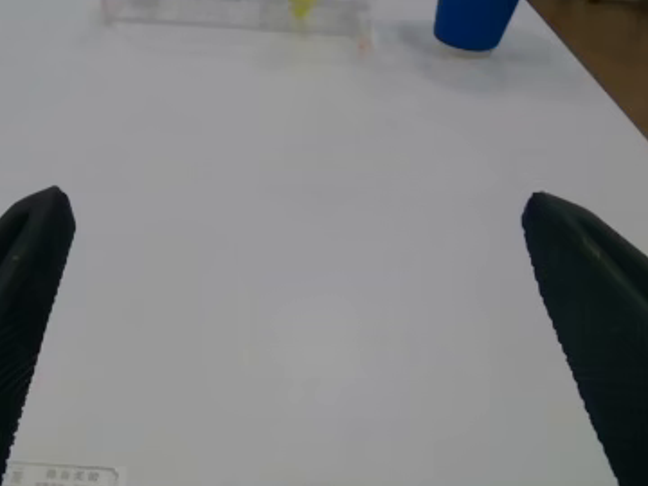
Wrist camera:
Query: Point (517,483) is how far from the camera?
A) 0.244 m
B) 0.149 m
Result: A)
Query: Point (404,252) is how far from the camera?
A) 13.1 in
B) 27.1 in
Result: A)
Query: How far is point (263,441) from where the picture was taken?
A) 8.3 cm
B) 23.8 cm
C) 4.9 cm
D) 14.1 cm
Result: B)
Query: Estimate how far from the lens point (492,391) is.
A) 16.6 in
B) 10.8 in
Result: B)
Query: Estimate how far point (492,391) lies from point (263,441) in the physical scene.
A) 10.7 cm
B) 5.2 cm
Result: A)
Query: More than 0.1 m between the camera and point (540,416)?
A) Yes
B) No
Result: A)
